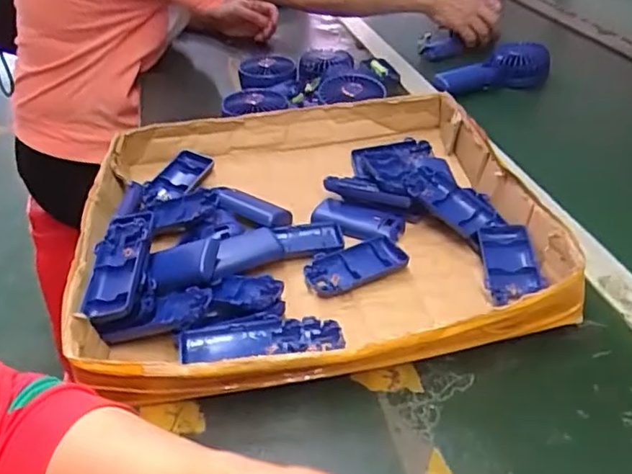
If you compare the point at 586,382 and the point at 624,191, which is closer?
the point at 586,382

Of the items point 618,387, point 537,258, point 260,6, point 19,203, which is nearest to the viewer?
point 618,387

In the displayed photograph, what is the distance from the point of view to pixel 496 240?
1.746ft

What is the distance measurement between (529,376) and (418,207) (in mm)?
200

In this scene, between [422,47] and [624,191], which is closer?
[422,47]

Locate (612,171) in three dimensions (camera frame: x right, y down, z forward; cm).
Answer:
(56.8, -12.6, 109.7)

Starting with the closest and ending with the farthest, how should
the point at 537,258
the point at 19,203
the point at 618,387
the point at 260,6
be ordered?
the point at 618,387, the point at 537,258, the point at 260,6, the point at 19,203

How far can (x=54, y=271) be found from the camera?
109.8 cm

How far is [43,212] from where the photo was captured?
1.06 metres

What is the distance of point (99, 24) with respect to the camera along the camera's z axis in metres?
0.81

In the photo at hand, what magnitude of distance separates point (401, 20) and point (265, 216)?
543mm

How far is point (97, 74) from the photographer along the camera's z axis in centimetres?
86.7

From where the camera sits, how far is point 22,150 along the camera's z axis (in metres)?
1.00

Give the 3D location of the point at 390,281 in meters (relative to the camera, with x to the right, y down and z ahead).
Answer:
(0.068, 0.040, 0.523)

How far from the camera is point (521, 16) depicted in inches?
40.47

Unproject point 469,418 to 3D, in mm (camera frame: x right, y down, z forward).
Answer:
(112, 133, 418)

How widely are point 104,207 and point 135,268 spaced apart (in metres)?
0.13

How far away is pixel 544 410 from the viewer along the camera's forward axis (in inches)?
16.50

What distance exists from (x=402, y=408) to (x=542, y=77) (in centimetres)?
58.1

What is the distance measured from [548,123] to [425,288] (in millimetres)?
692

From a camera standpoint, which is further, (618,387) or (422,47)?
(422,47)

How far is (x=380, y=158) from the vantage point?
0.66 m

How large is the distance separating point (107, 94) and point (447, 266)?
2.047 ft
